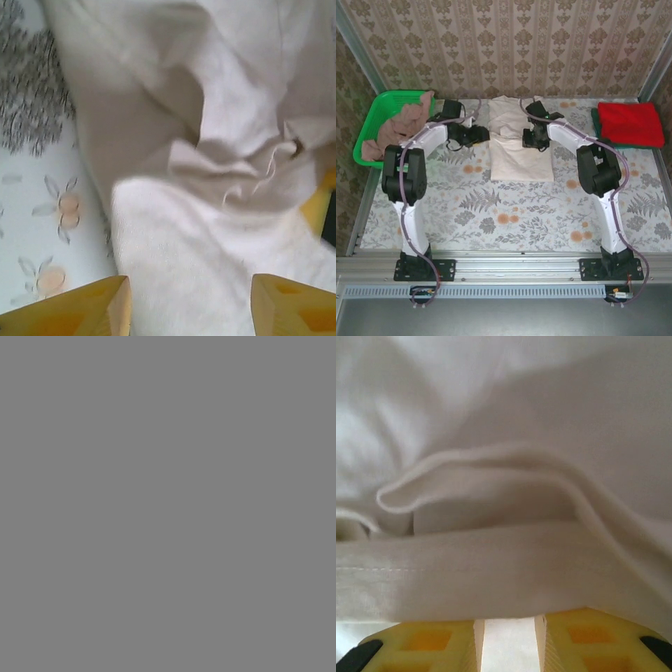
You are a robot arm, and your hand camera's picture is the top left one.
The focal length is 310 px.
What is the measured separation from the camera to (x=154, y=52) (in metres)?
0.177

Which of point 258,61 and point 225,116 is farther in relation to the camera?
point 258,61

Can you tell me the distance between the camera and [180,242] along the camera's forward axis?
0.559 ft

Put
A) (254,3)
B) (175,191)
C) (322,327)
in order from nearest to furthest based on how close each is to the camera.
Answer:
1. (322,327)
2. (175,191)
3. (254,3)

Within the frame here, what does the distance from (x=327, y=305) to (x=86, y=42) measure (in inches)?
5.88

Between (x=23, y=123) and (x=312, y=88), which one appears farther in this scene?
(x=312, y=88)

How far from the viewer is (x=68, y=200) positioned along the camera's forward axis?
15.3 centimetres

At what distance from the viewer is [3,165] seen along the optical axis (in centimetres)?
13.8

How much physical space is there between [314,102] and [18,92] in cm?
23.1

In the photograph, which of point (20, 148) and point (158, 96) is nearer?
point (20, 148)

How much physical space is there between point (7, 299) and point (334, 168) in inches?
8.52

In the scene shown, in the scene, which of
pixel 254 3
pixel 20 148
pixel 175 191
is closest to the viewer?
pixel 20 148

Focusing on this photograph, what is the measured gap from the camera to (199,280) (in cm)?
17.9

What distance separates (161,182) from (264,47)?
14.5 centimetres

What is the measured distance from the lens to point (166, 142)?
170mm

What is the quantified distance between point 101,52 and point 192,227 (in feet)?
0.342

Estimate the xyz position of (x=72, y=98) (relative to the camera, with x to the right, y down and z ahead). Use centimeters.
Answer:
(-4.6, -3.3, 15.4)

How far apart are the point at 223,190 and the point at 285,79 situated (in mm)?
124

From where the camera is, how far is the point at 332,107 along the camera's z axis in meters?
0.284

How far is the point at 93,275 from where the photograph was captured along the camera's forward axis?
161 mm

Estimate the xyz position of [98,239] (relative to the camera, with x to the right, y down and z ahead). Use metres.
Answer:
(-0.035, 0.036, 0.163)

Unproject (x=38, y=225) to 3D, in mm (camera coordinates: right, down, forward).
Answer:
(-59, 26, 146)

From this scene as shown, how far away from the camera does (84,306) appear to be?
0.236 feet
